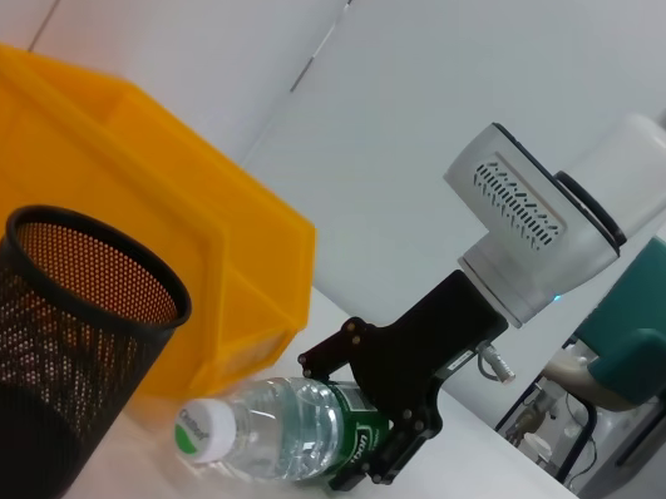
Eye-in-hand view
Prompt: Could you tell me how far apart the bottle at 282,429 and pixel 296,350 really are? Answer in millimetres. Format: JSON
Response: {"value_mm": 234}

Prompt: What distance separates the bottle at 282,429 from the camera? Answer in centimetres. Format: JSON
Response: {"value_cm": 42.6}

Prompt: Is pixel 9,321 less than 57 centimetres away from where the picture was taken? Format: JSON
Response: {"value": true}

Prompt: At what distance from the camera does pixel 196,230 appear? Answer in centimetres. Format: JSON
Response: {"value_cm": 40.5}

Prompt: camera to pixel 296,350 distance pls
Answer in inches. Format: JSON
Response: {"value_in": 26.0}

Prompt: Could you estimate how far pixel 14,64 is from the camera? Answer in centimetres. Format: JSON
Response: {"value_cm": 43.5}

